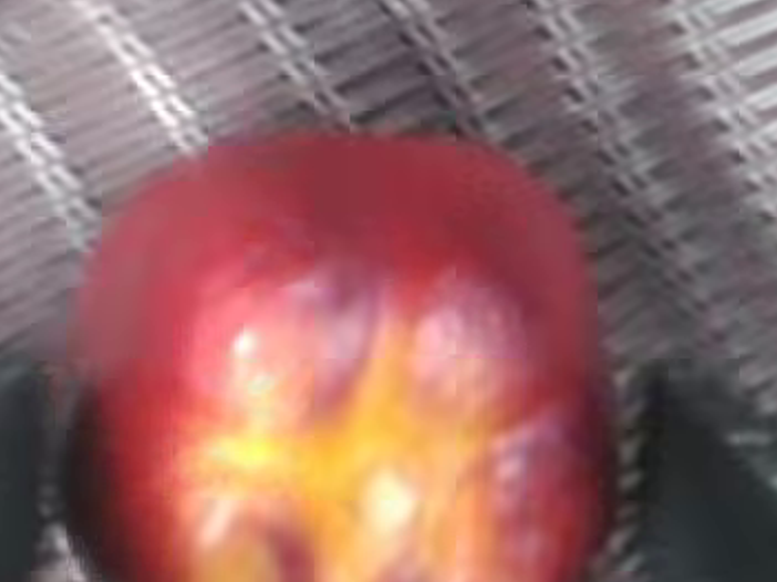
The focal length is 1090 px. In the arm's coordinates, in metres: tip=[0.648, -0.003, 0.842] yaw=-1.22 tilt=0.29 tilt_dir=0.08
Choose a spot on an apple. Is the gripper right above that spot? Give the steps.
Apple: pixel (344, 423)
Where the gripper would land: (339, 466)
Error right in the image: about -0.002 m
Error up in the image: about 0.014 m
Image right, in the arm's axes = (cos(yaw), sin(yaw)) = (cos(-1.22), sin(-1.22)) = (0.344, -0.939)
Image up, in the arm's axes = (-sin(yaw), cos(yaw)) = (0.939, 0.344)
Move = error right * image right + error up * image up = -0.002 * (0.344, -0.939) + 0.014 * (0.939, 0.344) = (0.012, 0.007) m
New position = tip + move = (0.648, -0.003) + (0.012, 0.007) = (0.660, 0.004) m
Length of the move = sqrt(0.012^2 + 0.007^2) = 0.014 m
Lined up (within 0.02 m)? 0.014 < 0.02, so yes
